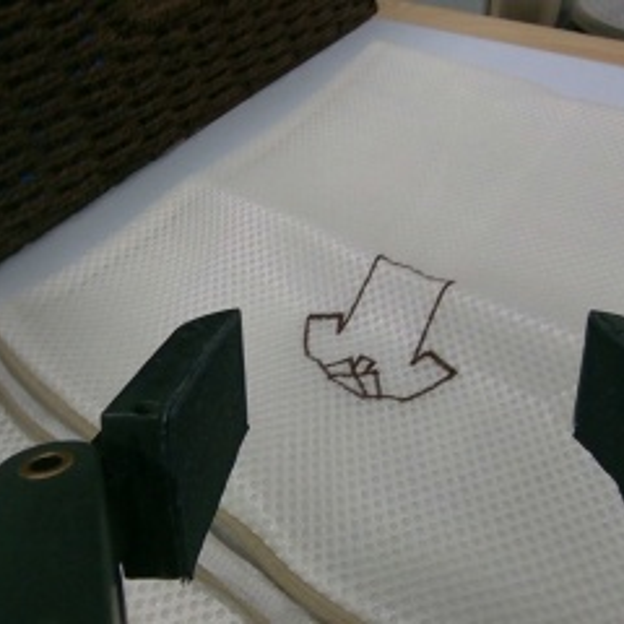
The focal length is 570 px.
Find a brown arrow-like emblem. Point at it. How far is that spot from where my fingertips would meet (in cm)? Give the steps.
Where the fingertips would meet: pixel (407, 344), depth ≈ 11.2 cm
Brown arrow-like emblem: pixel (378, 344), depth ≈ 21.4 cm
Ahead = object depth − fingertip depth = 21.4 − 11.2 = 10.2 cm
Right of the fingertips ≈ -0.3 cm
Down from the fingertips ≈ 0.6 cm
Straight-line distance = √(ahead² + right² + down²) = √(10.2² + (-0.3)² + 0.6²) = 10.2 cm
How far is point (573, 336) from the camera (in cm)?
20.1
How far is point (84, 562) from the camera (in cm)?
5.2
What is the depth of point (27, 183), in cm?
25.7
